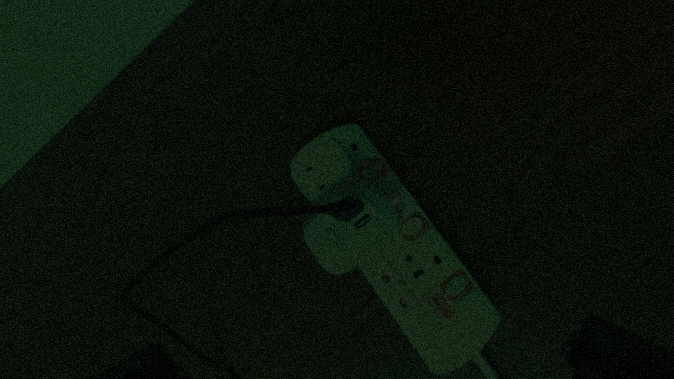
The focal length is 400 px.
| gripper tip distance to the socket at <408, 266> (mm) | 206 |
